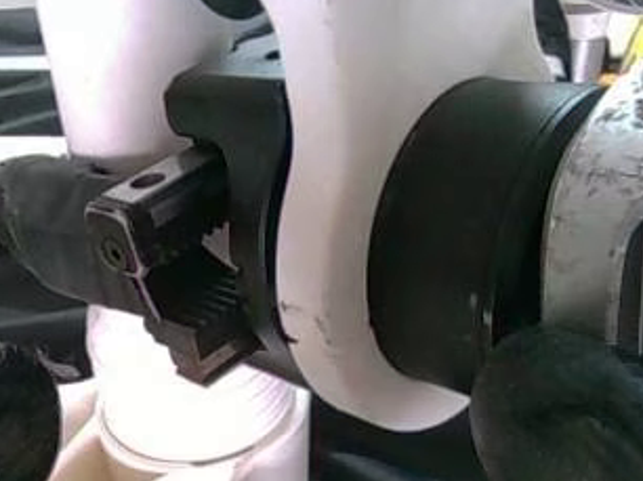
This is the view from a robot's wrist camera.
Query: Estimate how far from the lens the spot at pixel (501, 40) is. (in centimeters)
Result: 12.4
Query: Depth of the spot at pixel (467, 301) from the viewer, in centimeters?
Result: 10.6
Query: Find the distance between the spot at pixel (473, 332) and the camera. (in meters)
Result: 0.106
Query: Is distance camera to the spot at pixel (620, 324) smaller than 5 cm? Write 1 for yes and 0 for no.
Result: 0
